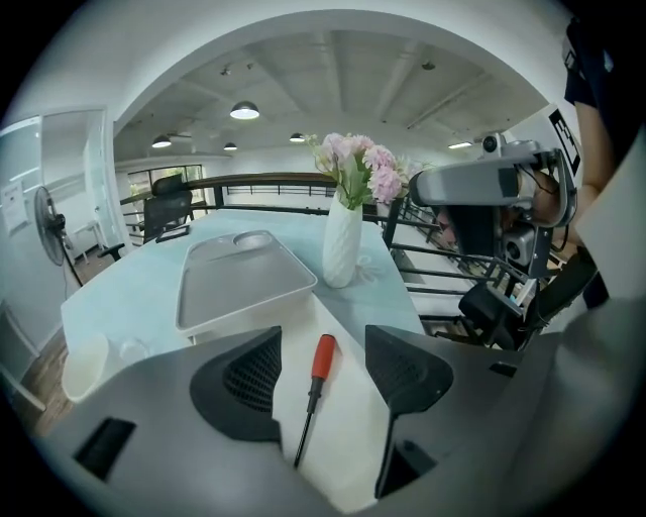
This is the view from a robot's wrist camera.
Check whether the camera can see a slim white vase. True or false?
True
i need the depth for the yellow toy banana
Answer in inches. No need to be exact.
I don't see the yellow toy banana anywhere in the frame.
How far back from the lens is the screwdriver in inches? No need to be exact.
The camera sees the screwdriver at a depth of 5 inches.
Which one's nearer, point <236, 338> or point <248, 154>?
Of point <236, 338> and point <248, 154>, the one in front from the camera's view is point <236, 338>.
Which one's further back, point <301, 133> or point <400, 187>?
When point <301, 133> and point <400, 187> are compared by camera distance, the farther is point <301, 133>.
